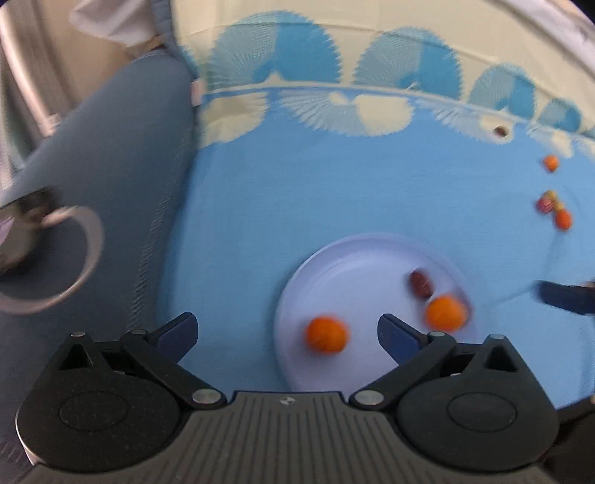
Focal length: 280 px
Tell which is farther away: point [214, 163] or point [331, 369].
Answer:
point [214, 163]
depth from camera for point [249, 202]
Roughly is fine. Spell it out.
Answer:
fourteen inches
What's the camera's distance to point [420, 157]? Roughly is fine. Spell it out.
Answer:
sixteen inches
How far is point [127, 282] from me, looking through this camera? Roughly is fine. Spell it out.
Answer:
nine inches
